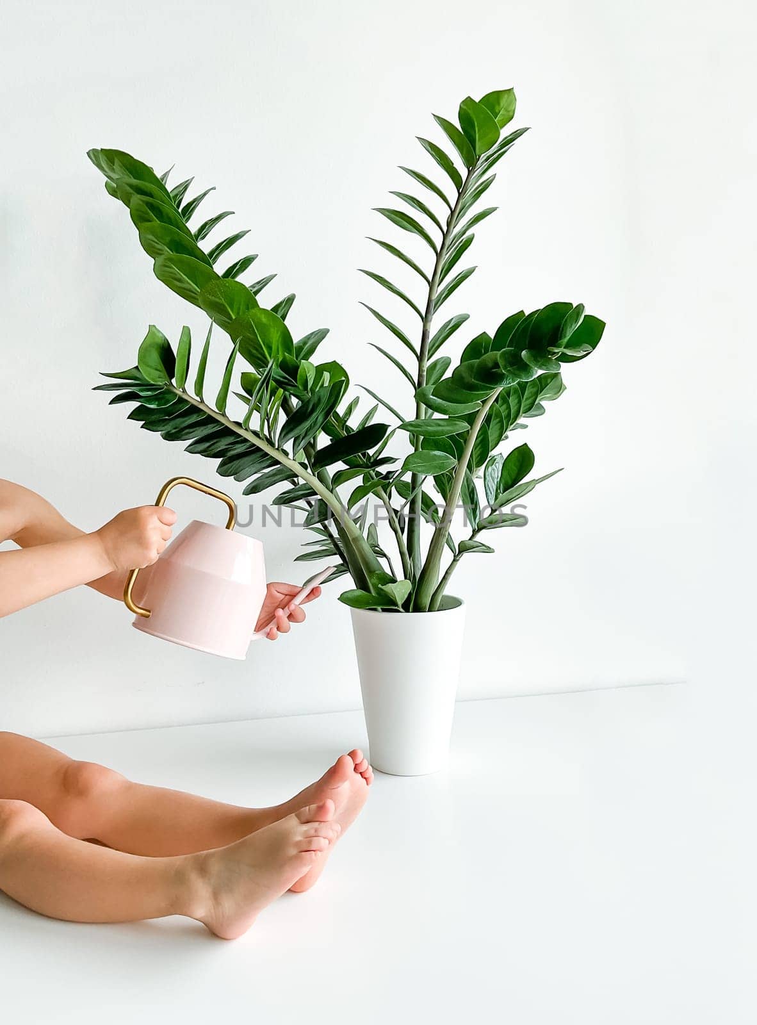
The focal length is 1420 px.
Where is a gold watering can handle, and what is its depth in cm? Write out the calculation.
Pixel: (163, 502)
Edges: (126, 607), (207, 485)
Span in pixels = √((207 - 126)² + (607 - 485)²) = 146 px
Actual span ≈ 14.4 cm
Depth = focal length · actual span / span in pixels = 1420 · 14.4 / 146 = 140.1 cm
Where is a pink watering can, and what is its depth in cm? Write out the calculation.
Pixel: (204, 585)
Edges: (198, 649), (210, 489)
Span in pixels = √((210 - 198)² + (649 - 489)²) = 160 px
Actual span ≈ 15.8 cm
Depth = focal length · actual span / span in pixels = 1420 · 15.8 / 160 = 140.2 cm
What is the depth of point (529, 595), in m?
1.951
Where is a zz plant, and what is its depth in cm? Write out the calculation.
Pixel: (314, 397)
Edges: (89, 155), (528, 491)
Span in pixels = √((528 - 89)² + (491 - 155)²) = 553 px
Actual span ≈ 61.2 cm
Depth = focal length · actual span / span in pixels = 1420 · 61.2 / 553 = 157.2 cm
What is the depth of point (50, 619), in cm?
178.5
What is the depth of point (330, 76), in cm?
179.4
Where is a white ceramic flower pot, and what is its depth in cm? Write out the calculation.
Pixel: (410, 685)
Edges: (408, 775), (410, 613)
Span in pixels = √((410 - 408)² + (775 - 613)²) = 162 px
Actual span ≈ 18.5 cm
Depth = focal length · actual span / span in pixels = 1420 · 18.5 / 162 = 162.2 cm
